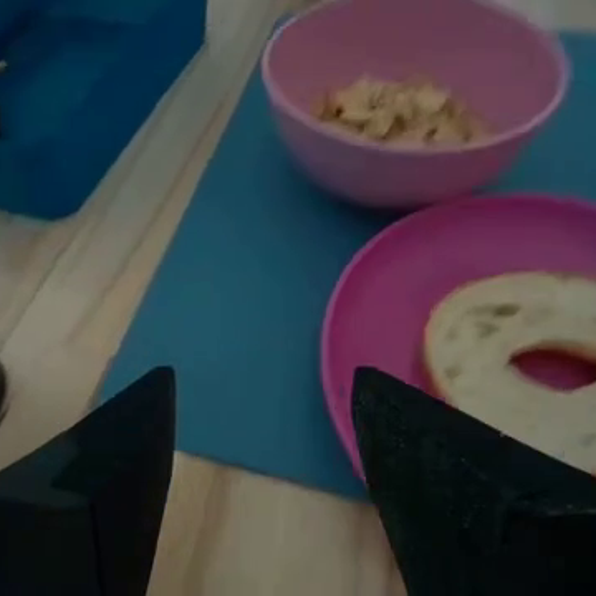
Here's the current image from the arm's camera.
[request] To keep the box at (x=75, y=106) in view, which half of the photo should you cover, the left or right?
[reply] right
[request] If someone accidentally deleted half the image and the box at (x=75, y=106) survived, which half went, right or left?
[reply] right
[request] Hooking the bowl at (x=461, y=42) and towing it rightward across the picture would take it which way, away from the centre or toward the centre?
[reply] away from the centre
